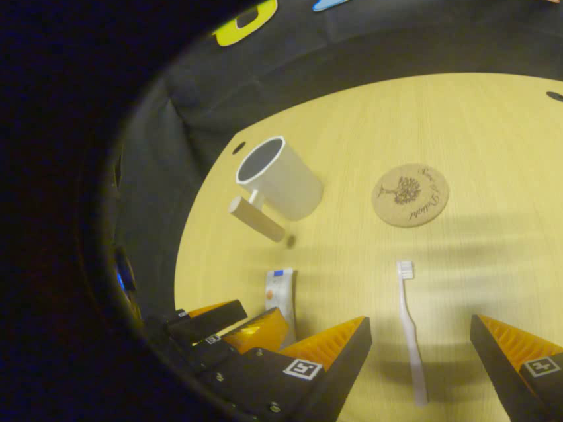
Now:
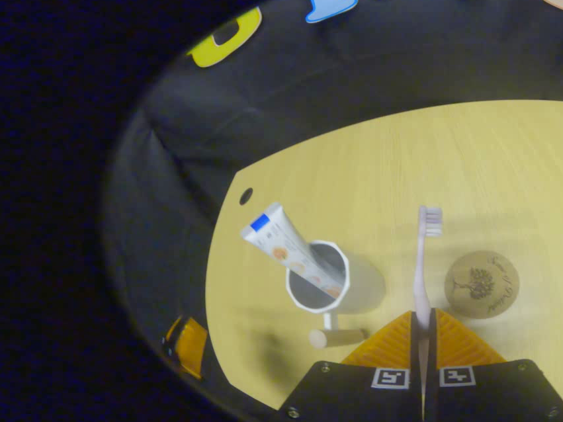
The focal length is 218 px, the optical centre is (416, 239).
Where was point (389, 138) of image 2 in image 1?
[362, 99]
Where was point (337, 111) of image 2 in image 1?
[325, 82]
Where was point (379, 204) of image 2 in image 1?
[338, 139]
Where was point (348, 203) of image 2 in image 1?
[315, 141]
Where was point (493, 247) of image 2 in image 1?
[425, 164]
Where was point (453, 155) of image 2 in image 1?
[409, 105]
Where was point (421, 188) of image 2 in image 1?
[375, 127]
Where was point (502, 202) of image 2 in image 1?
[442, 134]
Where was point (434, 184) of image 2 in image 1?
[386, 124]
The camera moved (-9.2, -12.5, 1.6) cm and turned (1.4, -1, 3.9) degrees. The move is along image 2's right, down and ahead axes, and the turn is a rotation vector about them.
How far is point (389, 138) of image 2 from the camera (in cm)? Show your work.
Same point in image 1: (362, 99)
Lens distortion: too large to triangulate
Estimated depth ≈ 40.2 cm
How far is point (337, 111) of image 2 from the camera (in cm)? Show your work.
Same point in image 1: (325, 82)
Lens distortion: too large to triangulate
Estimated depth ≈ 43.0 cm
